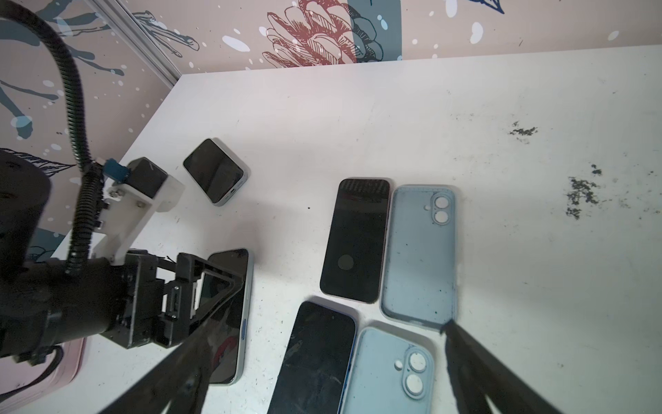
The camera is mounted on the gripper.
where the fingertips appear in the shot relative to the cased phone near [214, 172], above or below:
below
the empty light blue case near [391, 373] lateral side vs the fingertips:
right
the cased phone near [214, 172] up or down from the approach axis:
down
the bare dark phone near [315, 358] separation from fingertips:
18.3 cm
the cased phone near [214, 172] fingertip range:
39.7 cm
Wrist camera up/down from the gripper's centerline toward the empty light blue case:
down
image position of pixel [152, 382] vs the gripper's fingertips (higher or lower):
lower
